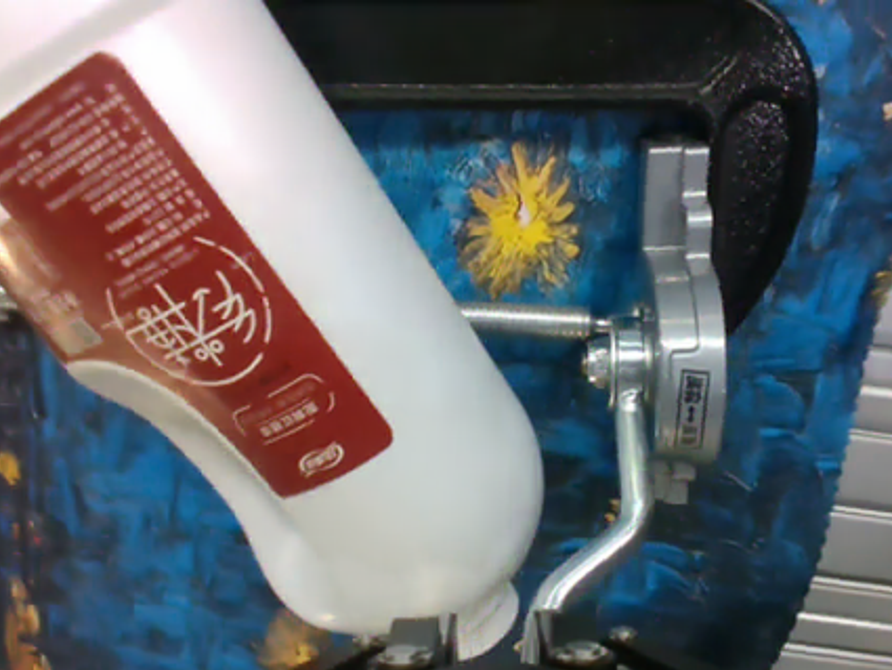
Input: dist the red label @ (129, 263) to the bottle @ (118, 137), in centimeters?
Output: The distance is about 3.4 cm.
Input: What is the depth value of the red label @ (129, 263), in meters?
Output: Roughly 0.261 m from the viewpoint.
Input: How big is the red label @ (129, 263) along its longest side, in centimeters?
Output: Somewhere around 13.1 cm.
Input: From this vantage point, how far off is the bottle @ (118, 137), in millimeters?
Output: 246 mm.
